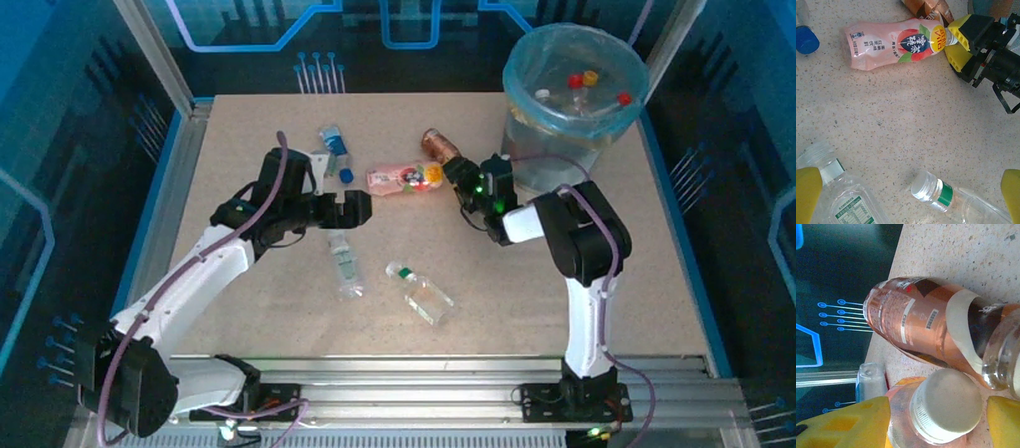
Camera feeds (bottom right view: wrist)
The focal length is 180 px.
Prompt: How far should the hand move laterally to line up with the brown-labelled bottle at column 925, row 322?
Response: Left by 0.6 centimeters.

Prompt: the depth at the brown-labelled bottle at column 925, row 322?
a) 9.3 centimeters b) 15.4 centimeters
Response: a

